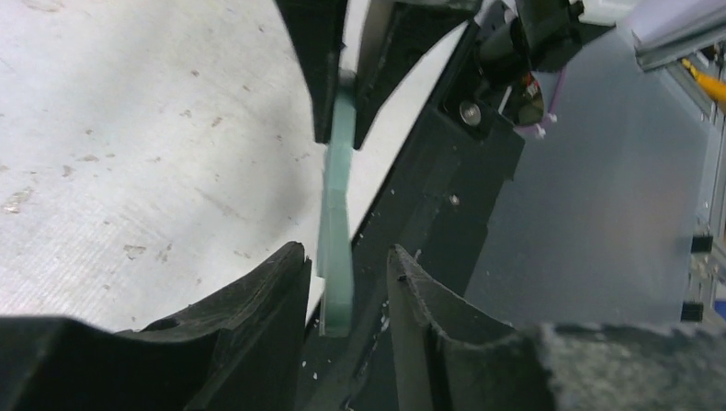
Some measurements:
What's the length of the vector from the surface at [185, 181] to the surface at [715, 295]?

789 millimeters

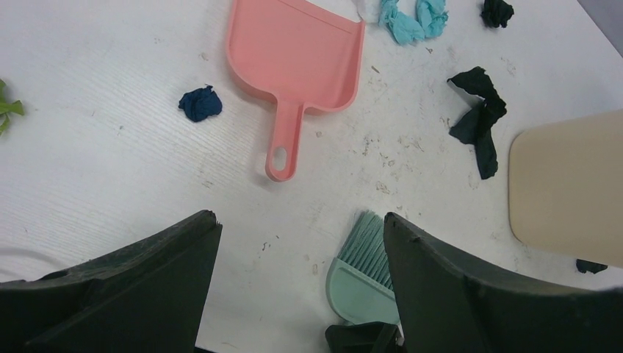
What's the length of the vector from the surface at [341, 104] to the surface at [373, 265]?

185 millimeters

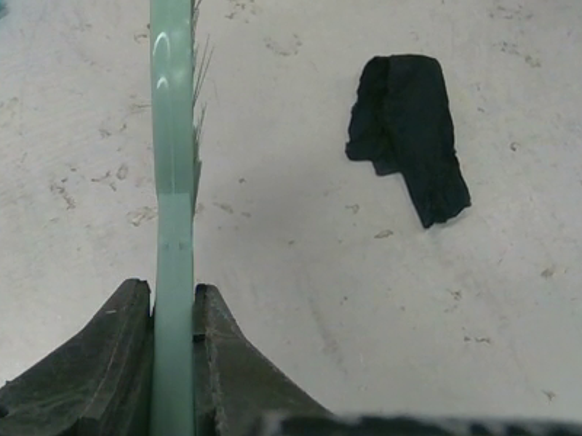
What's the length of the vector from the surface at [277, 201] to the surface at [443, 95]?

122 millimeters

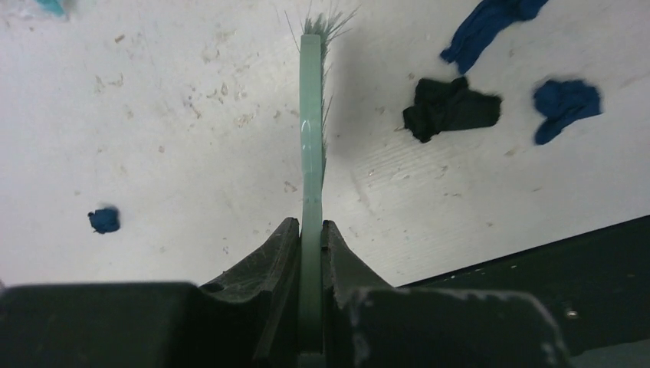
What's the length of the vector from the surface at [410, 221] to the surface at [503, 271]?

104 millimeters

